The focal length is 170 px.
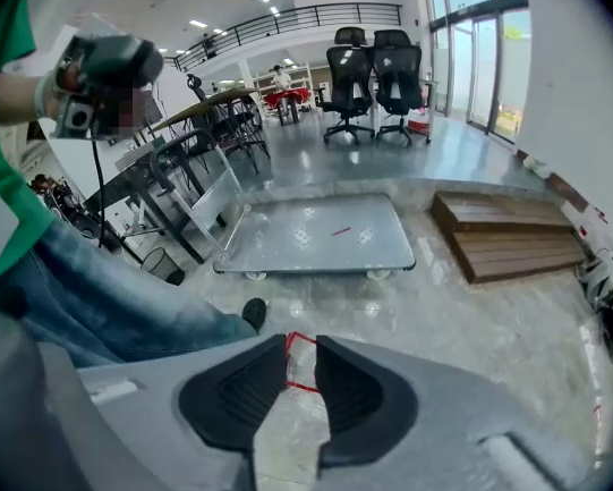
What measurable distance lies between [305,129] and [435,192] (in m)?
2.40

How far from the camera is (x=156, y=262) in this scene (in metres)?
1.05

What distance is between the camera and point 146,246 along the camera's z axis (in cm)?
157.4

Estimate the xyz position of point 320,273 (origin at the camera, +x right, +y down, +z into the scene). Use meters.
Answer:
(0.081, 0.168, 1.006)

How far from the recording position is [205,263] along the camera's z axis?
1.22 m

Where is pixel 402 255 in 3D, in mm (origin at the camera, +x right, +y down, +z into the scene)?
(470, 47, 780)

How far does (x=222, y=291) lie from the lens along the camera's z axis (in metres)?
1.01

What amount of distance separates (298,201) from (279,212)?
175 mm

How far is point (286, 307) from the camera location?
888 millimetres

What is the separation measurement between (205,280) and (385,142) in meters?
2.21

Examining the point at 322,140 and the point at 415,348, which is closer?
the point at 415,348

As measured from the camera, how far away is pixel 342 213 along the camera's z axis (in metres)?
1.07

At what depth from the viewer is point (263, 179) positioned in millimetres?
1392

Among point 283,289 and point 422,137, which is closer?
point 283,289

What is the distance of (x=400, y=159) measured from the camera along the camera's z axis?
1321 millimetres

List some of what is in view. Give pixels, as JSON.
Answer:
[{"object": "low wooden platform", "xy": [513, 237]}]

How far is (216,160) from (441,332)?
10.227ft

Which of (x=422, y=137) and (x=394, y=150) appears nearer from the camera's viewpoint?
(x=394, y=150)
